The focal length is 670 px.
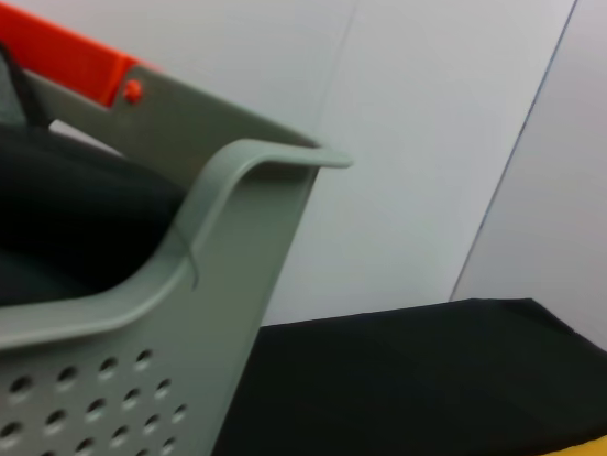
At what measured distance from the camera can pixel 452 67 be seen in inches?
25.97

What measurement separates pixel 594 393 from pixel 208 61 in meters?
0.509

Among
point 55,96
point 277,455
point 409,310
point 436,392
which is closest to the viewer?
point 55,96

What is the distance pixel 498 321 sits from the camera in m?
0.813

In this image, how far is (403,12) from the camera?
57.7cm

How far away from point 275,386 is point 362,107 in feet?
0.822

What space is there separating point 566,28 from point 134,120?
65.1cm

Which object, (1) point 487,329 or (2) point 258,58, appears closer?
(2) point 258,58

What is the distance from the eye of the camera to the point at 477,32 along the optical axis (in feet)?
2.180

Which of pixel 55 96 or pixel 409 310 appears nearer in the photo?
pixel 55 96

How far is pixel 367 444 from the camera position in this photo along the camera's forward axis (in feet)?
1.556

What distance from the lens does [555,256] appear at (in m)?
0.818

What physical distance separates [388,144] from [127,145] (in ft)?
1.289

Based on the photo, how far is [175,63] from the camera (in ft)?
1.464

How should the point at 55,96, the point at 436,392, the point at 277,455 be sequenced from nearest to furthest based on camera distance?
the point at 55,96 → the point at 277,455 → the point at 436,392

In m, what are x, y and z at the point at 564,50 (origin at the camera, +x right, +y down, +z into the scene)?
(0.302, -0.206, 0.795)

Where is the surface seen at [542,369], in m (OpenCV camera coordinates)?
(0.249, 0.148, 0.707)

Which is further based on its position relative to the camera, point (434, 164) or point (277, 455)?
point (434, 164)

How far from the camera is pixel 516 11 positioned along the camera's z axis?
697mm

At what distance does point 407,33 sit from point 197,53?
0.219 meters

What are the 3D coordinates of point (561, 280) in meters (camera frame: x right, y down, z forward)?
(0.309, 0.063, 0.818)

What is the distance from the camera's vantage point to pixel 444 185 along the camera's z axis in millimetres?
745

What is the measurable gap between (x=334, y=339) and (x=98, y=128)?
386 mm
